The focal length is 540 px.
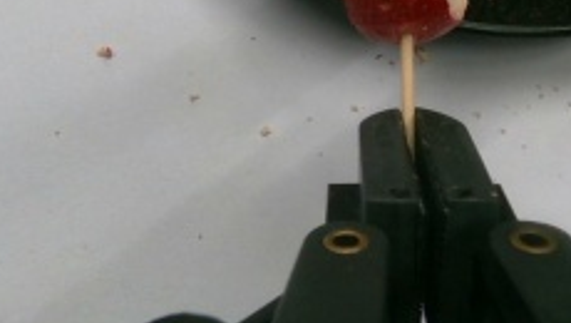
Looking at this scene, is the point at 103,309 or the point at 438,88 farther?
the point at 438,88

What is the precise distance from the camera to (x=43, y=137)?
0.504 feet

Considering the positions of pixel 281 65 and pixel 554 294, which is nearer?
pixel 554 294

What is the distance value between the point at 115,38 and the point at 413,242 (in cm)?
12.8

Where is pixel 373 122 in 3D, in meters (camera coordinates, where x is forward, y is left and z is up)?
(0.100, -0.017, 0.007)

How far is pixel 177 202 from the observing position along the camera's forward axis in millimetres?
144

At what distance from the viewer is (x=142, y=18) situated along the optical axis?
0.576 feet

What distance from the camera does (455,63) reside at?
6.53 inches

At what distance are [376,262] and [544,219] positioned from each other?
92mm

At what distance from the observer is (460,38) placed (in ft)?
0.56

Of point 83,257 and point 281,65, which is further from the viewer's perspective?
point 281,65

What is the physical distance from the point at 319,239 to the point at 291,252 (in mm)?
64

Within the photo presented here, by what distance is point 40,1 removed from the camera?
179 mm

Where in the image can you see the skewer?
(405, 80)

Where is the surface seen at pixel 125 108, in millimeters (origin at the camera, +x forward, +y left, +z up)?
(158, 45, 15)

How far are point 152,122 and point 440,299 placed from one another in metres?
0.10

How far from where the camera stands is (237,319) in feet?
0.42

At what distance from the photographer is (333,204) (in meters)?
0.09
